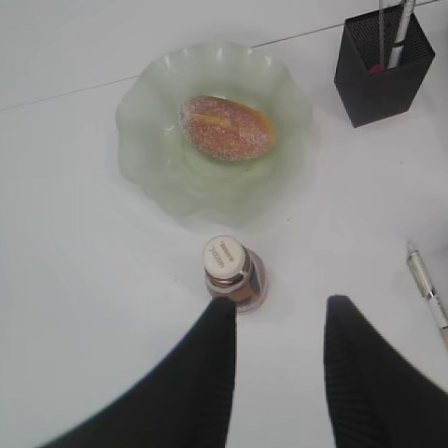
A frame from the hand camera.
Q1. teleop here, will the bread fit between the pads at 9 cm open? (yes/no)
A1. yes

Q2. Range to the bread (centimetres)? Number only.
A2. 49.7

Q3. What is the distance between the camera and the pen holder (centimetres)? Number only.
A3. 50.1

